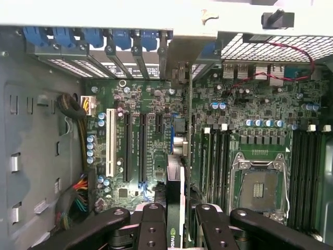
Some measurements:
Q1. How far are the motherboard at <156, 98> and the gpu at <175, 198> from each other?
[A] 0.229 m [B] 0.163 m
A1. B

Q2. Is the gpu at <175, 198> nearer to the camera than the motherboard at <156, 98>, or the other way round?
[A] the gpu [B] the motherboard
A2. A

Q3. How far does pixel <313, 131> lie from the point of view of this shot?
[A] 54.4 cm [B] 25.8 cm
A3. B

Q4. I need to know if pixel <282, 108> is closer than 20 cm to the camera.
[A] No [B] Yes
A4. A

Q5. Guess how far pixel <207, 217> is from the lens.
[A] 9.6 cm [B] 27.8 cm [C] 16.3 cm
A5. A

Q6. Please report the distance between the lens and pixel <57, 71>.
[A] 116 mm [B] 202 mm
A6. B

